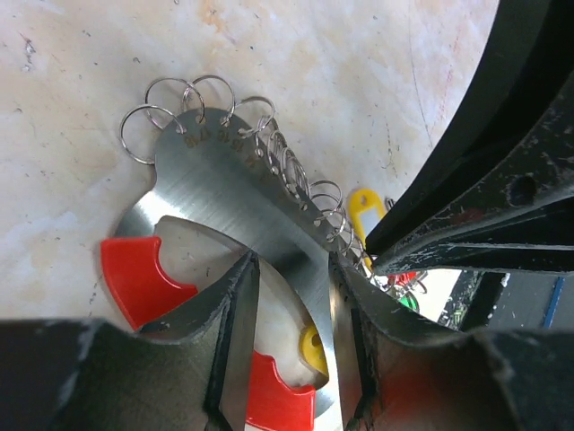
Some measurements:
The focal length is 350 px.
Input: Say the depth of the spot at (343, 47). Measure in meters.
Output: 0.192 meters
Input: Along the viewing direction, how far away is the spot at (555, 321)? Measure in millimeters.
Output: 278 millimeters
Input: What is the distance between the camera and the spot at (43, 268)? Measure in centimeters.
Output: 11.5 centimeters
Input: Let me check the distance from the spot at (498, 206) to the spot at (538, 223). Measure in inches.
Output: 1.3 inches
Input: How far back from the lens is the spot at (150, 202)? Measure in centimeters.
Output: 13.2 centimeters
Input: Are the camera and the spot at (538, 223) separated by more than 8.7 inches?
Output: no
